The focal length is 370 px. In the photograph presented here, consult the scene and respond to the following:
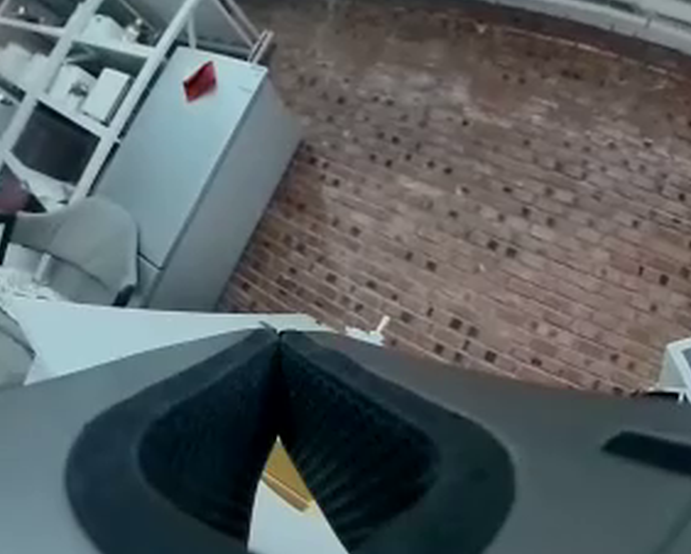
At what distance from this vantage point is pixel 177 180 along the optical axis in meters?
1.26

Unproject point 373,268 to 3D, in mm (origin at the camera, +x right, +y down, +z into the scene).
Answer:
(126, -36, 1717)

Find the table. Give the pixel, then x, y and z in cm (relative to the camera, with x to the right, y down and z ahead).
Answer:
[99, 324], at (-39.8, 10.3, 55.4)

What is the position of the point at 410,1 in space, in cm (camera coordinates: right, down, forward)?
(44.2, -152.4, 173.9)

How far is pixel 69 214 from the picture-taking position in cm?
113.2

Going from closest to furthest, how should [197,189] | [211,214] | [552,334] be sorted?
[197,189] → [211,214] → [552,334]

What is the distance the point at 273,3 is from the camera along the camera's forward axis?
1.94 m

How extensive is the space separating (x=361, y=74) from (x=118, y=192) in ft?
4.48

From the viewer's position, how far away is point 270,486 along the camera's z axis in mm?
467

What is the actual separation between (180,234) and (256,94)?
1.984 ft

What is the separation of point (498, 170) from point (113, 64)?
6.984ft

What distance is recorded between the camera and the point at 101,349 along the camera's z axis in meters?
0.50

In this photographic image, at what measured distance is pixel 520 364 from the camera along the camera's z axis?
1576mm

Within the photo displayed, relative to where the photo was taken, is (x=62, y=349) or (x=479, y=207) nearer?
(x=62, y=349)

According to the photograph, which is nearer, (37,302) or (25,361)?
(37,302)

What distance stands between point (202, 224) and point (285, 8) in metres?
1.62

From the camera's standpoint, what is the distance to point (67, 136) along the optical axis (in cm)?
157.0

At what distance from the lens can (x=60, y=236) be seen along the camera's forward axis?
1123 millimetres
